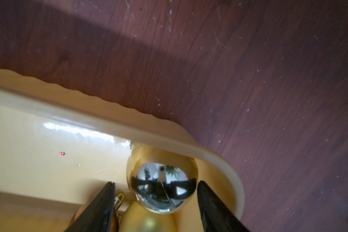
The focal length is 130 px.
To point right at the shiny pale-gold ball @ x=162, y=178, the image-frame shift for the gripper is up.
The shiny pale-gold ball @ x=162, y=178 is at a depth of 0.08 m.
